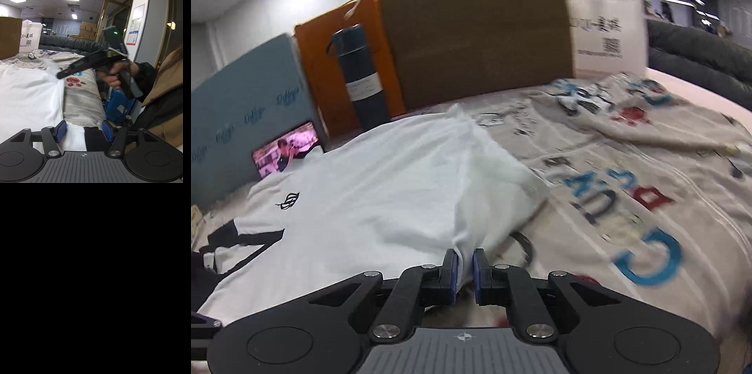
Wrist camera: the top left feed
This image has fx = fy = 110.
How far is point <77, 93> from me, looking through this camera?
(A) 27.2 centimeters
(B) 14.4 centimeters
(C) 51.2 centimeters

A

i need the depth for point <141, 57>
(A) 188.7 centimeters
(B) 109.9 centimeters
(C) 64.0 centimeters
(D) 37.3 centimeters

B

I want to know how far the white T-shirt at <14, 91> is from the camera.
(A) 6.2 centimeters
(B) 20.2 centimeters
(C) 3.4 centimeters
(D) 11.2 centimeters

B

